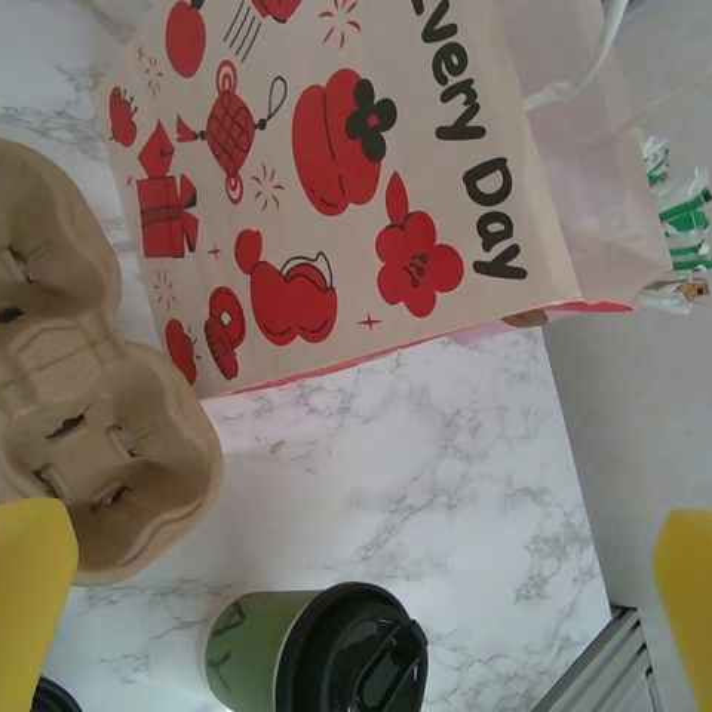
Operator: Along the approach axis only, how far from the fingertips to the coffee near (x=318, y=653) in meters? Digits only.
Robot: 0.095
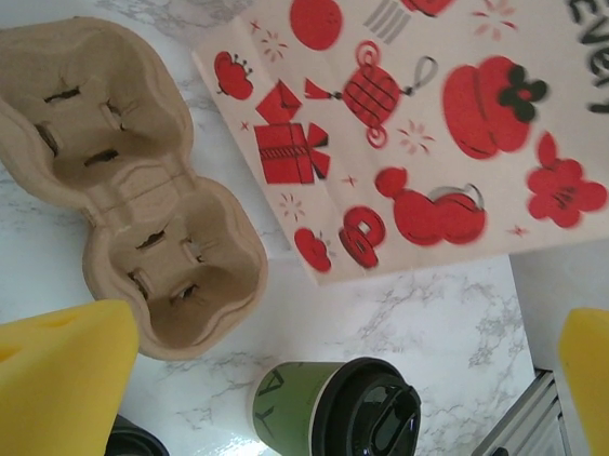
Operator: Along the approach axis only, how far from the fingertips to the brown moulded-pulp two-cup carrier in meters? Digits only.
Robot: 0.150
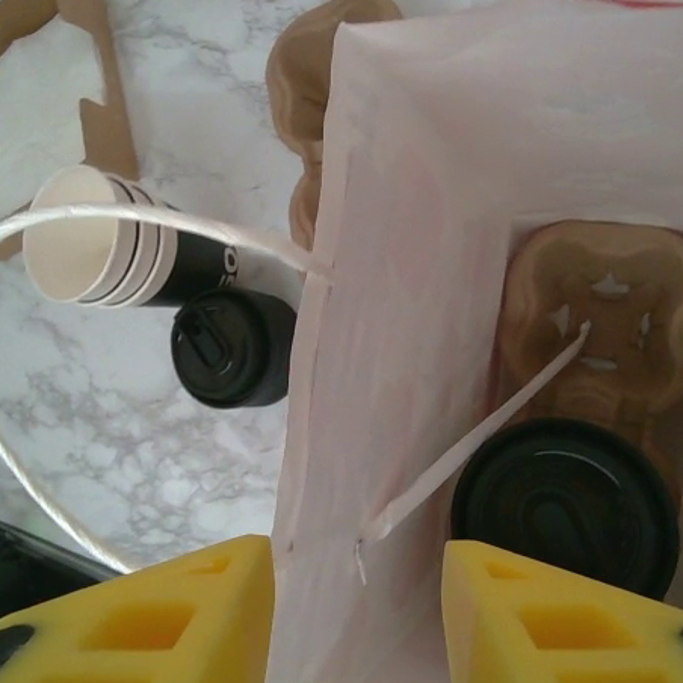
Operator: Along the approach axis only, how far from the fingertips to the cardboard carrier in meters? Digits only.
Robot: 0.270
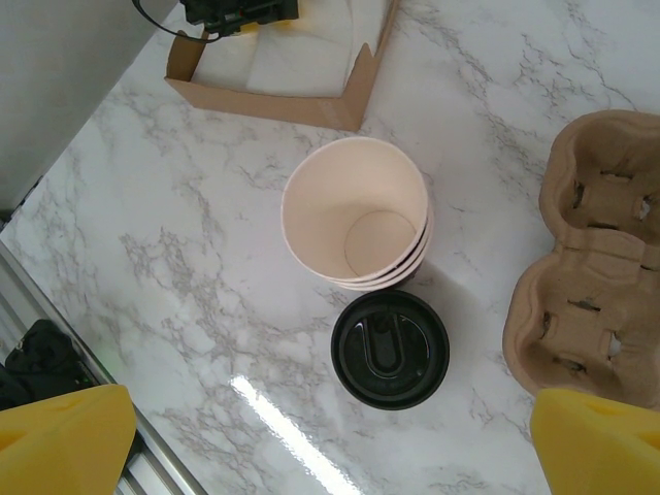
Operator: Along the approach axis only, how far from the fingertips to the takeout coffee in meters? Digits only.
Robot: 0.166
